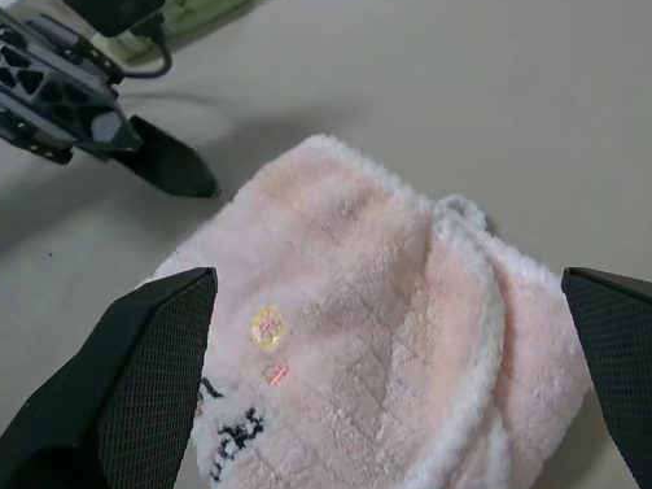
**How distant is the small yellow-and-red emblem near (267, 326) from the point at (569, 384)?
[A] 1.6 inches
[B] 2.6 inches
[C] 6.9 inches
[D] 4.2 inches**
D

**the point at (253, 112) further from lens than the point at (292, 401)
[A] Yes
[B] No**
A

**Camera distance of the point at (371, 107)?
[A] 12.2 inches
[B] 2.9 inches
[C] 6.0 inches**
A

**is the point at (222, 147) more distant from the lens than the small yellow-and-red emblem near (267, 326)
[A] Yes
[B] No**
A

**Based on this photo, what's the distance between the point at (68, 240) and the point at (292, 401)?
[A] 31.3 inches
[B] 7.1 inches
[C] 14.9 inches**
B

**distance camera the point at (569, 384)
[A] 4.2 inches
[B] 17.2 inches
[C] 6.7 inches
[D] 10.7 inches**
C

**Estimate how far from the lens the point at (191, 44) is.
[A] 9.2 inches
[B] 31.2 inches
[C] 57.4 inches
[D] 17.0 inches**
D

